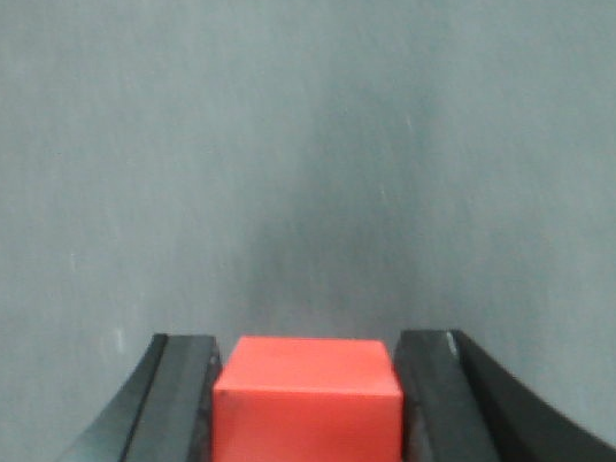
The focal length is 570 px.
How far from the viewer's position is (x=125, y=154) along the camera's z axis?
29.0cm

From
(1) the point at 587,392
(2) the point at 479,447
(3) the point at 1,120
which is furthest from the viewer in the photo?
(3) the point at 1,120

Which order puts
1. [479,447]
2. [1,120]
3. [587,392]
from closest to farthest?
[479,447]
[587,392]
[1,120]

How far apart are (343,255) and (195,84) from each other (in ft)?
0.394

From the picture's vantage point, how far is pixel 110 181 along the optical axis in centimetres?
28.6

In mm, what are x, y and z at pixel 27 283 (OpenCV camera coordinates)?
(-134, 25, 272)

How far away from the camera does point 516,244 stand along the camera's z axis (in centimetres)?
28.2

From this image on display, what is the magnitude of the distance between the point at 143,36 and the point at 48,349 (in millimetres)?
169

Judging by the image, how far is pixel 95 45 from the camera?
0.995ft

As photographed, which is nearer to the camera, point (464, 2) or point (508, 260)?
point (508, 260)

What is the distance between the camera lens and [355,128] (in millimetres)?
296

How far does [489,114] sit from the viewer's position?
0.299 meters

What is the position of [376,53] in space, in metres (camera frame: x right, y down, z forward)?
(0.037, -0.096, 0.306)

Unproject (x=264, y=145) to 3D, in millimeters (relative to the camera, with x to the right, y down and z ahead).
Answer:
(-22, -45, 293)

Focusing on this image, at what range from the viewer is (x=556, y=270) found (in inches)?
10.98

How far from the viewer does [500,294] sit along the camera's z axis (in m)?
0.275

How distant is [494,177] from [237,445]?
22.6 cm

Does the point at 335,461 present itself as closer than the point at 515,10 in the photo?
Yes

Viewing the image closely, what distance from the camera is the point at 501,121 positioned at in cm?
29.8

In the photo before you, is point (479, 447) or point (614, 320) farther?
point (614, 320)

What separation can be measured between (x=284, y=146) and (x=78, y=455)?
0.226 metres

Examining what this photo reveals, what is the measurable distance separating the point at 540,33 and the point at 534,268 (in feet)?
0.429
